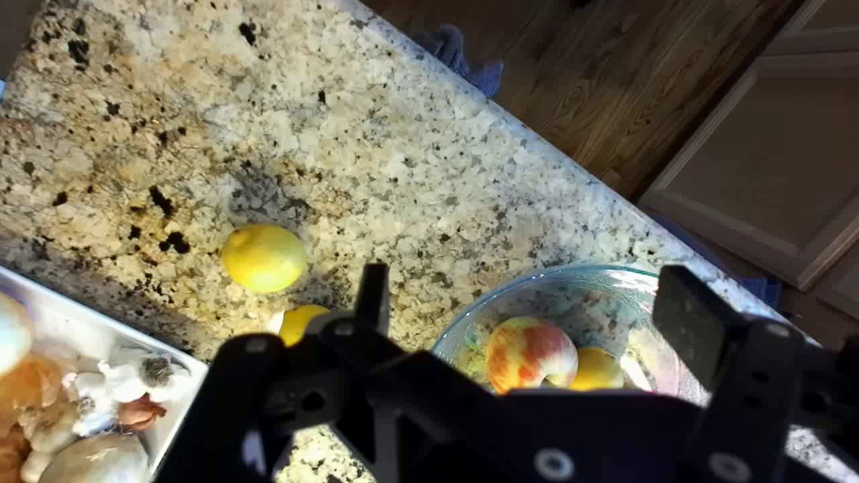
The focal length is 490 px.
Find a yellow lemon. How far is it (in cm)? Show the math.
Location: (264, 250)
Endpoints: (222, 258), (305, 258)
Apparent size = 305 - 222 = 83 px
Actual size ~ 6.7 cm
Depth = focal length * actual size / apparent size = 490 * 6.7 / 83 = 39.6 cm
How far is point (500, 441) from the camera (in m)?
0.072
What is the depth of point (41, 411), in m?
0.468
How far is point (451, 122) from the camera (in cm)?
43.9
